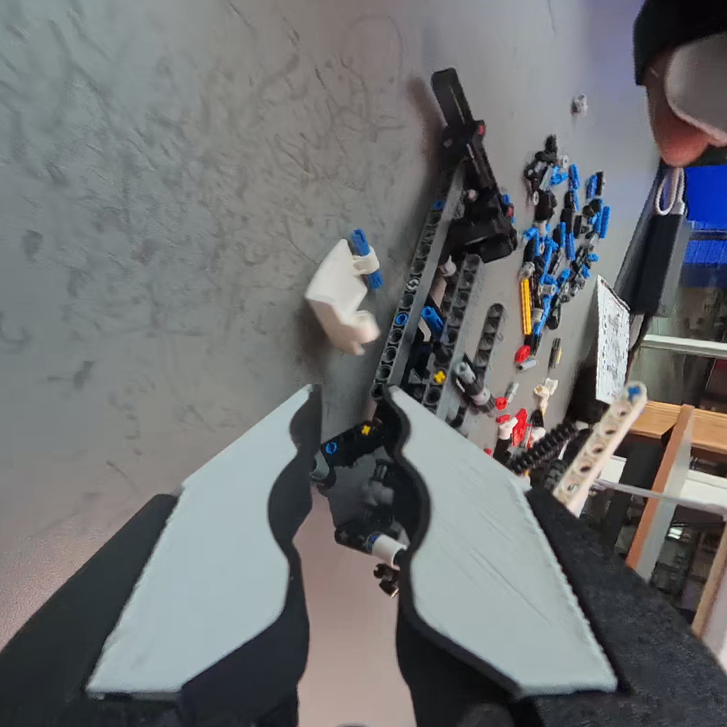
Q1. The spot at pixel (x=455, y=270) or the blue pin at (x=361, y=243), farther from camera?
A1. It would be the spot at pixel (x=455, y=270).

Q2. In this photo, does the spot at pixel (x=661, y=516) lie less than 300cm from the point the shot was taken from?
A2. yep

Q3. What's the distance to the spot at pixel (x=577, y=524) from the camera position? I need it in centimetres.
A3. 8.5cm or so.

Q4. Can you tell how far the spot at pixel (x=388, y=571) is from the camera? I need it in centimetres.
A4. Its depth is about 16.0cm.

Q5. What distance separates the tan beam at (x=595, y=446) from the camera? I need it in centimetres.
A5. I'd estimate 18.0cm.

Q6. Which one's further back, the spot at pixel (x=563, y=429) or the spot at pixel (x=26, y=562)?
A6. The spot at pixel (x=563, y=429) is deeper.

